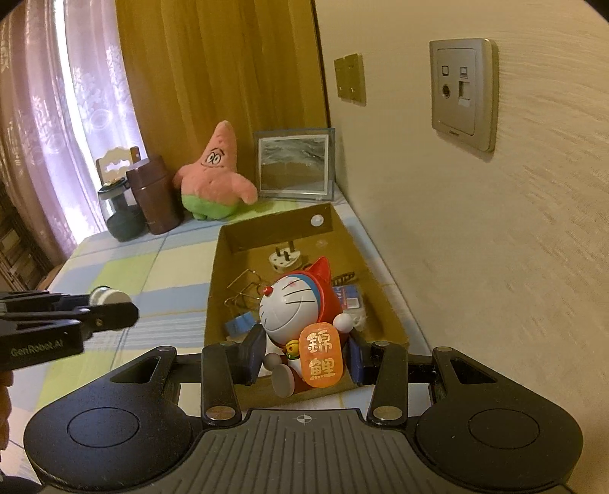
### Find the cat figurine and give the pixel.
(301,319)

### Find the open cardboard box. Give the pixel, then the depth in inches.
(385,300), 12.6 inches

